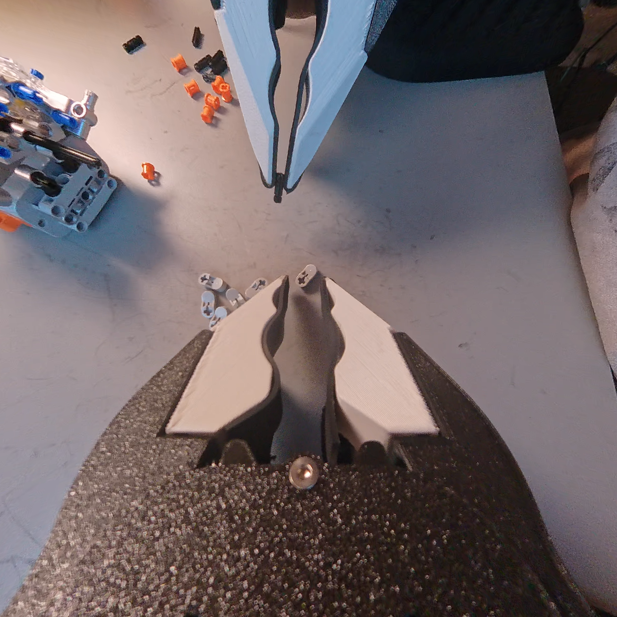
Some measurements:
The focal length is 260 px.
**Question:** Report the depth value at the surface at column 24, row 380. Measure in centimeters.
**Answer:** It's about 14.3 cm away.

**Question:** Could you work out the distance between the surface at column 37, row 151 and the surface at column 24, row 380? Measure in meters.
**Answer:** They're about 0.120 m apart.

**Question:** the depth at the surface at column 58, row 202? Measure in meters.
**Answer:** The depth is 0.138 m.

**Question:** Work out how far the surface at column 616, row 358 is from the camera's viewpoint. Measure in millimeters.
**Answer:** The surface at column 616, row 358 sits about 152 mm away.

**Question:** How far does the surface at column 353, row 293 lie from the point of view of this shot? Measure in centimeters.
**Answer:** The surface at column 353, row 293 sits about 16.2 cm away.

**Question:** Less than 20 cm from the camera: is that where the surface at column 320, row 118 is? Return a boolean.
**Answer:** True

